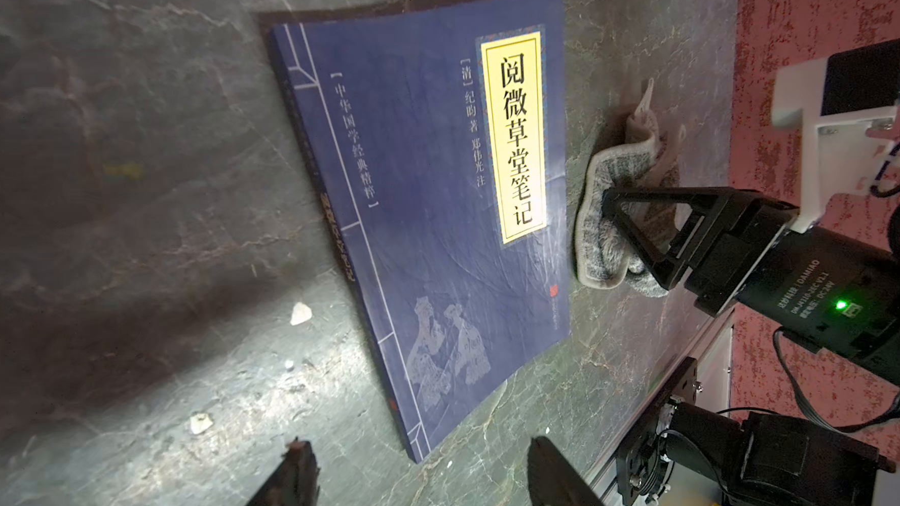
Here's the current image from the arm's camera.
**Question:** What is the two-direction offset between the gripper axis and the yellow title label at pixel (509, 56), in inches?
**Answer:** right by 1.6 / up by 3.8

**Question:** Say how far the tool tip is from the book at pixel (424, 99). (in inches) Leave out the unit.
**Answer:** 5.1

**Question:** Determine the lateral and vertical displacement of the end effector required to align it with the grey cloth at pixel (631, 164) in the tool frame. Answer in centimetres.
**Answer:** right by 15.9 / up by 3.3

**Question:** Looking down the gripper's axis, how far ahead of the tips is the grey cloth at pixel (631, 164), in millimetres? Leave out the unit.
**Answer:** 201

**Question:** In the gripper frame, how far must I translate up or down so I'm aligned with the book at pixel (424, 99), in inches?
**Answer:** up by 3.2

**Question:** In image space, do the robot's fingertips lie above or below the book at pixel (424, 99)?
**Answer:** Below

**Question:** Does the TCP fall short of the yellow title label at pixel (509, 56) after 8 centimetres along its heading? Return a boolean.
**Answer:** True

